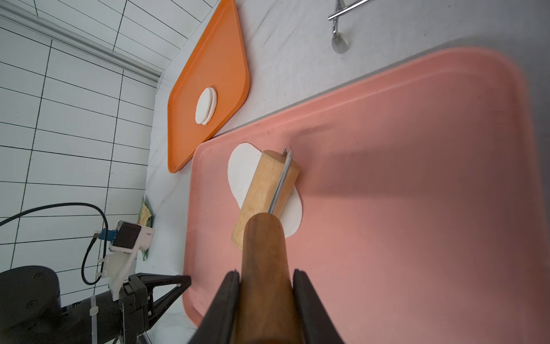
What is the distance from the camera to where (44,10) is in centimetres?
49.0

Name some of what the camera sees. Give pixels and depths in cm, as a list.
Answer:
- orange tray (226, 59): 32.2 cm
- dough (243, 169): 25.6 cm
- roller (265, 190): 17.1 cm
- pink tray (416, 179): 12.6 cm

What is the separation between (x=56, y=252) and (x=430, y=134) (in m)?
0.816

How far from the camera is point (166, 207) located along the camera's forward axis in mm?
460

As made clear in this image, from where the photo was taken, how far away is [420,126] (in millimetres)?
128

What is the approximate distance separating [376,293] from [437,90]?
133 mm

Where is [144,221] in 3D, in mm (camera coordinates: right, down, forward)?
(-348, 128, 538)

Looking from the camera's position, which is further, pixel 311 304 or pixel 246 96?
pixel 246 96

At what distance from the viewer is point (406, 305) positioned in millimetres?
123

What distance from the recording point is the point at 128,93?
65.9 centimetres

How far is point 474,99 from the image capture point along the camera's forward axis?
0.111 meters

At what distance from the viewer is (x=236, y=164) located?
26.7cm

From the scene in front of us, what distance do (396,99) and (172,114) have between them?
0.497 metres

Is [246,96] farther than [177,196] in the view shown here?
No

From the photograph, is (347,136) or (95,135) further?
(95,135)

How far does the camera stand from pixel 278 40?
23.6cm

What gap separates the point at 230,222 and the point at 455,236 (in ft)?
0.735

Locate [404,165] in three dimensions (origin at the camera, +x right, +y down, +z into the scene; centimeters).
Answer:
(9.3, -0.5, 13.2)
